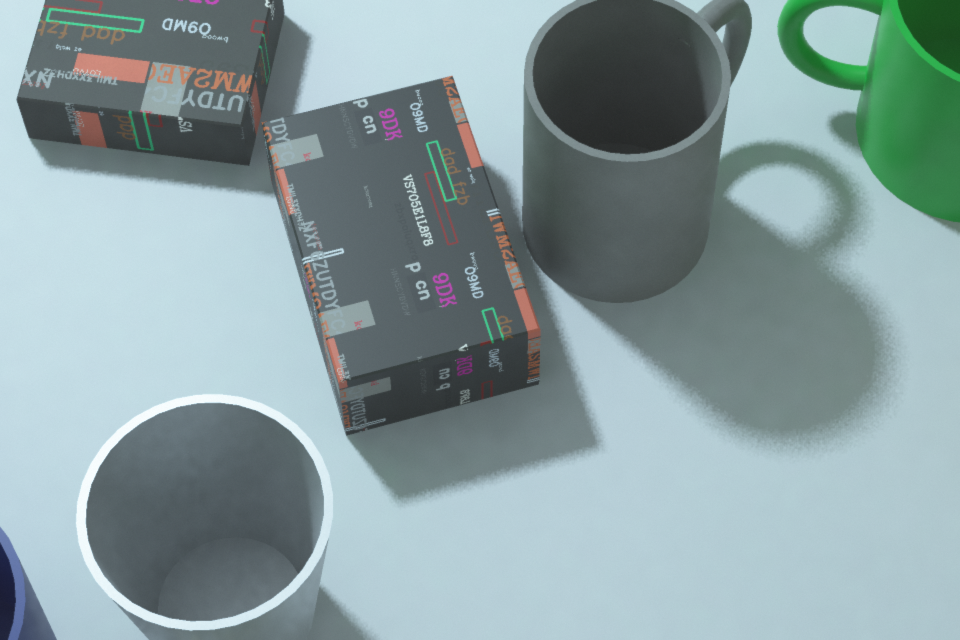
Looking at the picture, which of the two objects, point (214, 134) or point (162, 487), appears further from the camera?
point (214, 134)

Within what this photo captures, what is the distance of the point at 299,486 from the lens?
0.802 meters

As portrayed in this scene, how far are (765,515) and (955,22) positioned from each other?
0.225 metres

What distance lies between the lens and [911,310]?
2.956 feet

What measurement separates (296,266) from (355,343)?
0.244 ft

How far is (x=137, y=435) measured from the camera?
786mm

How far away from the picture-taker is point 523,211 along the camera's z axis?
35.60 inches

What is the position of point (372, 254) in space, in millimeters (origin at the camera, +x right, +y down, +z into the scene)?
(-39, -24, 864)

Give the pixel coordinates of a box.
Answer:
(402, 255)

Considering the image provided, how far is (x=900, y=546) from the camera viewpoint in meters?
0.855

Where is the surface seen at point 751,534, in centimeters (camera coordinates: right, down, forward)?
(9.8, 7.8, 85.8)

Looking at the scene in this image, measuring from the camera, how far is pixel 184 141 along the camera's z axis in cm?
92.5

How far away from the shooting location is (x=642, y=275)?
88.7 centimetres

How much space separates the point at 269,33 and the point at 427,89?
0.081 meters

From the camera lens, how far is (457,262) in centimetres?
86.2

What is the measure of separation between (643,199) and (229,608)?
20.6 cm

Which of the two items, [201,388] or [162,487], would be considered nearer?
[162,487]
